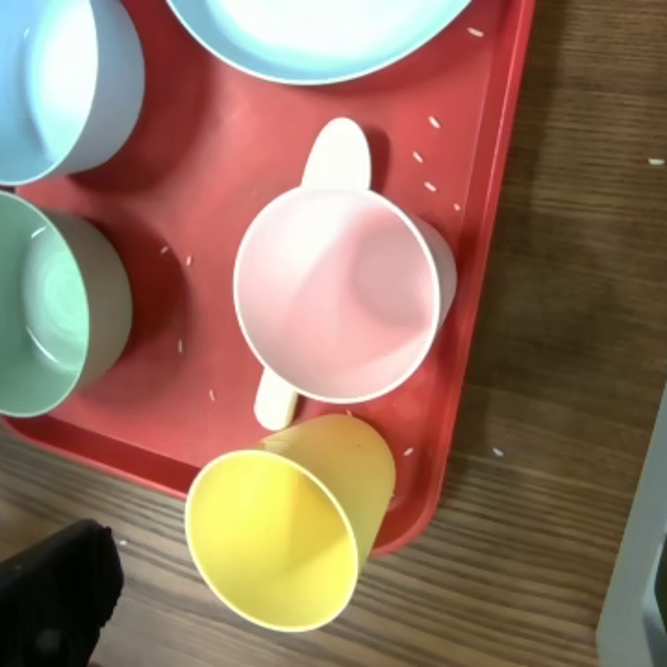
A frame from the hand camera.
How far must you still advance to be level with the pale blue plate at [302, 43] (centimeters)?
23.4 centimeters
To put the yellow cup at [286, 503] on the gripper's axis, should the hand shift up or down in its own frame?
down
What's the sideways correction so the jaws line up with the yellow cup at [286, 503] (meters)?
left by 0.047 meters
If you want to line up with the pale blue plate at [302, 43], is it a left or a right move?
left
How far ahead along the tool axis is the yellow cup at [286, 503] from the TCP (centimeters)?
15.9 centimeters
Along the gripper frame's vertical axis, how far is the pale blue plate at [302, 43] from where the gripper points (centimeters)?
up by 7.8 centimeters
